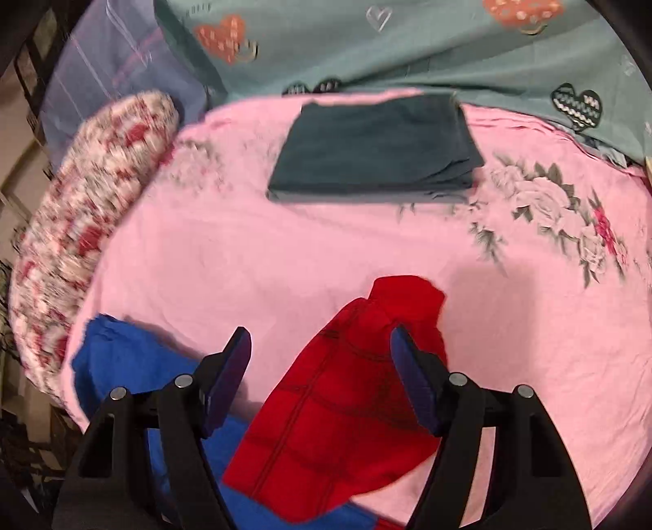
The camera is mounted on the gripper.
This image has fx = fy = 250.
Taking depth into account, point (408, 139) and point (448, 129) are 0.050 m apart.
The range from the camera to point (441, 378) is 0.073 m.
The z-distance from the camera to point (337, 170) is 0.282 m.
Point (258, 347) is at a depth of 0.233 m.
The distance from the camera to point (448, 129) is 0.226 m.
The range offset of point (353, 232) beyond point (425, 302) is 0.066 m.
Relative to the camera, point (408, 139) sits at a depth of 0.253 m.
